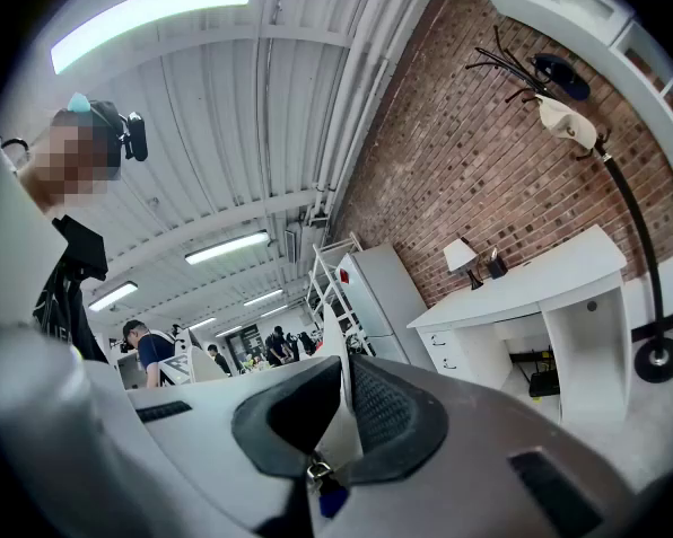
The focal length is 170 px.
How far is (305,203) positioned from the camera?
8.126ft

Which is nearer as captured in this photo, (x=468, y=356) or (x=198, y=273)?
(x=468, y=356)

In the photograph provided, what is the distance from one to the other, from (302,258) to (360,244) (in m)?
1.72

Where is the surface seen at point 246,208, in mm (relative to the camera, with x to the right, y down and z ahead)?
(-1223, -830, 2116)

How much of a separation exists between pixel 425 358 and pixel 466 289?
0.76 metres

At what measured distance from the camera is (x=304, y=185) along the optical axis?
2379mm

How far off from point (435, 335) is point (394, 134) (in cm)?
170.7

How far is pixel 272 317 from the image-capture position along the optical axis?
5.01 m

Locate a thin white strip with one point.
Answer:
(342, 407)

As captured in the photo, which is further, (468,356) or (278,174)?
(278,174)

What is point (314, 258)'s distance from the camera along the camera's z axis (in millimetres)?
4064

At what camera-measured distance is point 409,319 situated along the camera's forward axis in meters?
1.49

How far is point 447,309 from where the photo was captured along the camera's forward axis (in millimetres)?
974

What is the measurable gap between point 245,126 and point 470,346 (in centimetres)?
256.4

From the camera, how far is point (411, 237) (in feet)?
5.22

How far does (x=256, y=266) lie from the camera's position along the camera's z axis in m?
3.81

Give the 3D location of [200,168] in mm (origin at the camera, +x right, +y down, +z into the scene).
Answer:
(-1459, -1073, 1403)

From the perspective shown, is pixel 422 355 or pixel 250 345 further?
pixel 250 345
